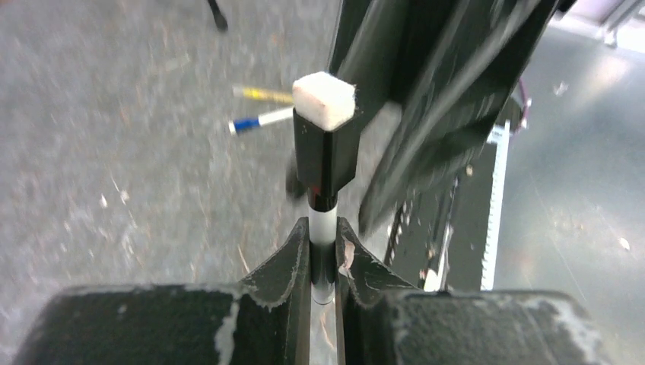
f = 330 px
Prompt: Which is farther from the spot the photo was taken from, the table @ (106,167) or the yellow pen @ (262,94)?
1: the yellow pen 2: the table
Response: 1

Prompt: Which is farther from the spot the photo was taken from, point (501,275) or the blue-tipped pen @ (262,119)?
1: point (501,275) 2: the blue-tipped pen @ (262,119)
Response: 2

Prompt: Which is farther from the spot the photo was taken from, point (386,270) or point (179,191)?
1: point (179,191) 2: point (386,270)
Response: 1

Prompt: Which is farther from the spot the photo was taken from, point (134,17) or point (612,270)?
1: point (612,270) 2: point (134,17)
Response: 2

